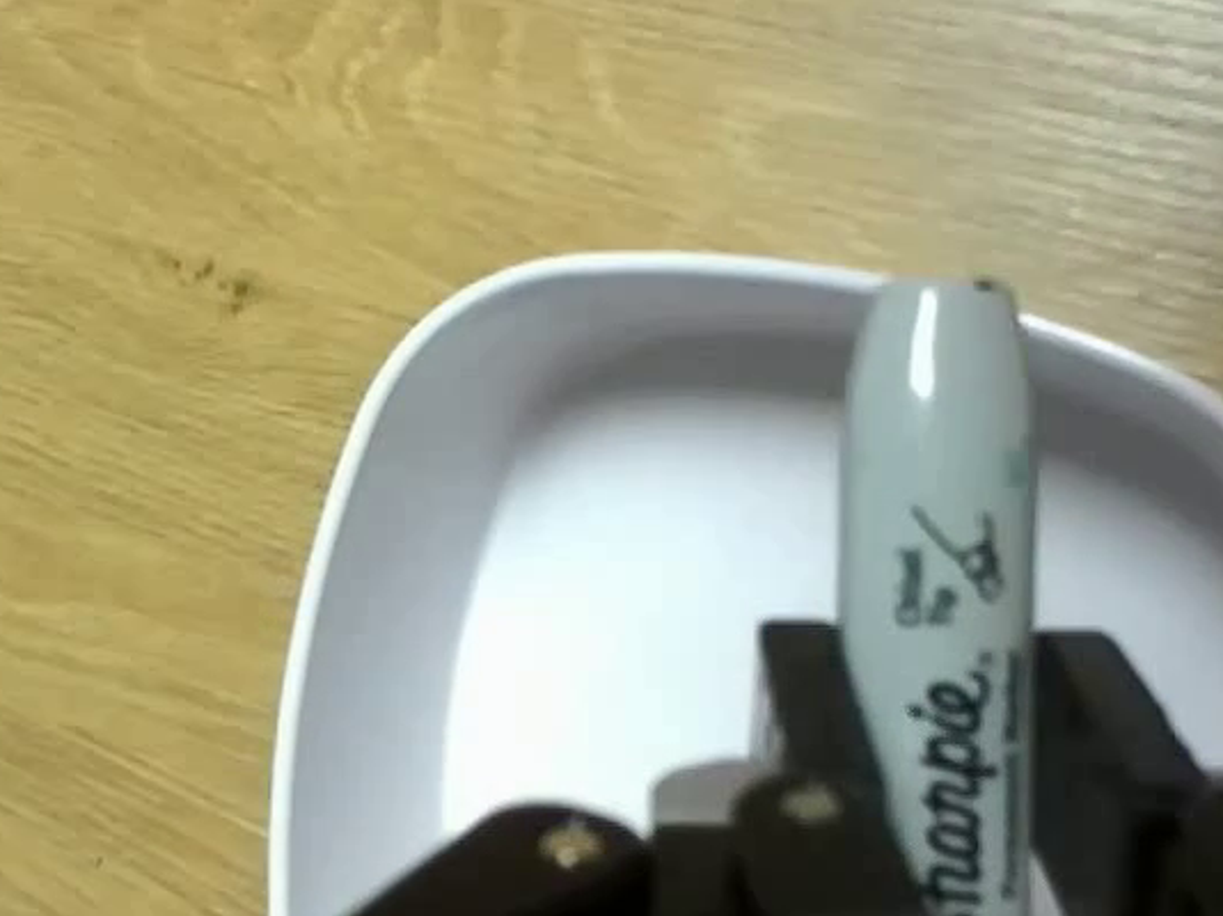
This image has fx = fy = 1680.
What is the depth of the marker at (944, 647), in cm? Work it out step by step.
Real span ≈ 1.7 cm
Edge pixels: (843, 646), (1028, 648)
Span in the image = sqrt((1028 - 843)^2 + (648 - 646)^2) = 185 px
Distance from the camera = focal length * real span / span in the image = 1680 * 1.7 / 185 = 15.4 cm
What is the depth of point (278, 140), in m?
0.367
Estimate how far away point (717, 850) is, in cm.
12.9
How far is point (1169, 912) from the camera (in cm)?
13.4
